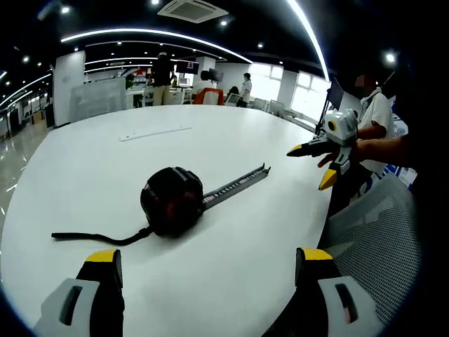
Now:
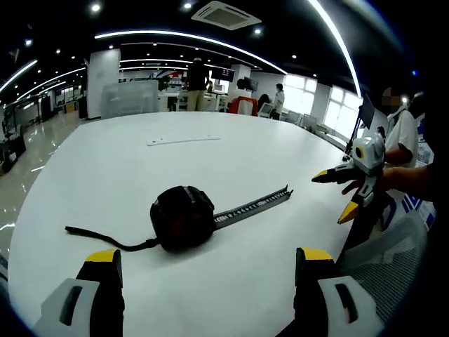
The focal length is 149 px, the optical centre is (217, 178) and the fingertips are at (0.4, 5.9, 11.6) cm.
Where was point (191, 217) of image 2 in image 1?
[183, 196]
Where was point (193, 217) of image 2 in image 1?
[185, 196]
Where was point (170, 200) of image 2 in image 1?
[162, 181]
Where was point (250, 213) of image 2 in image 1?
[234, 191]
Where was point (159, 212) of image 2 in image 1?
[151, 196]
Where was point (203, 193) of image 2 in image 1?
[191, 172]
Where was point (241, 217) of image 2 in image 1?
[226, 196]
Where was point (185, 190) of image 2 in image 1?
[174, 170]
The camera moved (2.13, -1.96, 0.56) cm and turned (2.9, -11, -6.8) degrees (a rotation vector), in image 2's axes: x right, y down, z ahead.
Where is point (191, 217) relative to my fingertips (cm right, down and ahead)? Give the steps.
Same point in image 1: (183, 196)
Lens distortion: small
With the camera's turn undone = (183, 196) rotated by (-2.9, 11, 6.8) degrees = (210, 201)
Disparity in x = 210 - 191 = 19 px
Pixels from centre = 210 - 217 = -7 px
Depth = (focal length * move right - pixels from centre * move ahead) / disparity = (149 * 2.13 - (-7) * 0.56) / 19 = (317.37 - (-3.92)) / 19 = 321.29 / 19 = 16.9 cm
Right of the camera: about -3.1 cm
Down from the camera: about 4.6 cm
Offset = (right, down, depth) - fingertips = (-3.1, 4.6, 16.9) - (0.4, 5.9, 11.6) = (-3.5, -1.3, 5.3) cm
Between the fingers? no
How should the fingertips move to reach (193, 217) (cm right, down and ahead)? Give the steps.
Same point in image 1: (185, 196)
Lens distortion: small
With the camera's turn undone = (185, 196) rotated by (-2.9, 11, 6.8) degrees = (212, 201)
Disparity in x = 212 - 193 = 19 px
Pixels from centre = 212 - 217 = -5 px
Depth = (focal length * move right - pixels from centre * move ahead) / disparity = (149 * 2.13 - (-5) * 0.56) / 19 = (317.37 - (-2.8)) / 19 = 320.17 / 19 = 16.9 cm
Right of the camera: about -2.8 cm
Down from the camera: about 4.6 cm
Offset = (right, down, depth) - fingertips = (-2.8, 4.6, 16.9) - (0.4, 5.9, 11.6) = (-3.2, -1.3, 5.3) cm
Between the fingers? no
